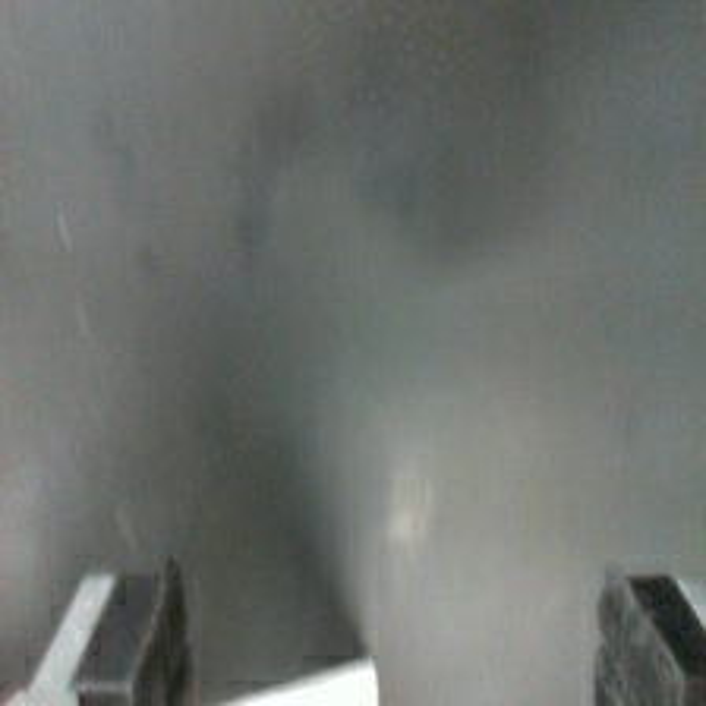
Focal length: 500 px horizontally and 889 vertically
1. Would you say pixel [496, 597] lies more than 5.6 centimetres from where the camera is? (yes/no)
Yes.
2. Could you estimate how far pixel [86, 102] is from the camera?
10.9 centimetres.
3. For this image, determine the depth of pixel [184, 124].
11.2 centimetres.
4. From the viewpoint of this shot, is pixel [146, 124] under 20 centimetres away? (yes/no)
Yes.
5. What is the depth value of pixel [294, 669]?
13.8 centimetres.
